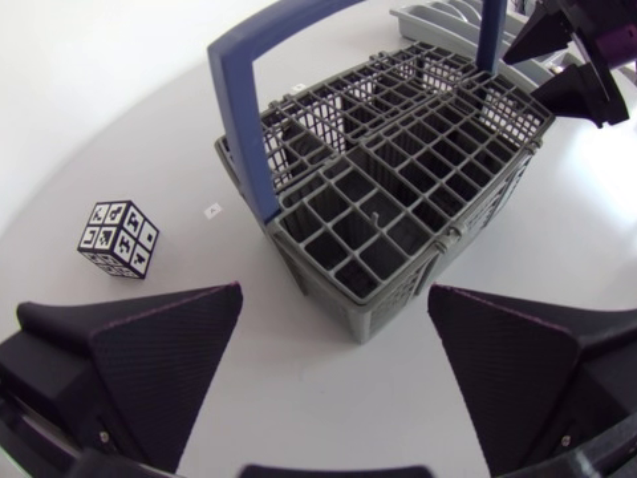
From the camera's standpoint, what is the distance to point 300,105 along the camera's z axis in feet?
0.63

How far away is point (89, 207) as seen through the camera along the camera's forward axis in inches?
13.90

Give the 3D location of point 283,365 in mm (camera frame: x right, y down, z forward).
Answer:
(-29, 102, 227)

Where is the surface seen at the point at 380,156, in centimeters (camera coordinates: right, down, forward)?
(3.6, -4.8, 16.7)

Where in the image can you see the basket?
[388, 199]

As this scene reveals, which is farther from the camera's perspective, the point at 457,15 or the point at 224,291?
the point at 457,15

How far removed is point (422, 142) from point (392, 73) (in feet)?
0.25

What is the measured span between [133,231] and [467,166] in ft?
0.98

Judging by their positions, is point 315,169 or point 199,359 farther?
point 315,169

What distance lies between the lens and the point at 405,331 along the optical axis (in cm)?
22.7

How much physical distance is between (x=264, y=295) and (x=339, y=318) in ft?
0.23

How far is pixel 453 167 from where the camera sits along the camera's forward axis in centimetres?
15.5

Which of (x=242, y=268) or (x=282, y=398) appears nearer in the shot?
(x=282, y=398)

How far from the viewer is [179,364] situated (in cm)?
6.8

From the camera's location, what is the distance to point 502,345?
60mm

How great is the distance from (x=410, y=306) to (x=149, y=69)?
0.61 metres

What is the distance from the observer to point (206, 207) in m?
0.32

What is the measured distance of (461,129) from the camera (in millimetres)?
174
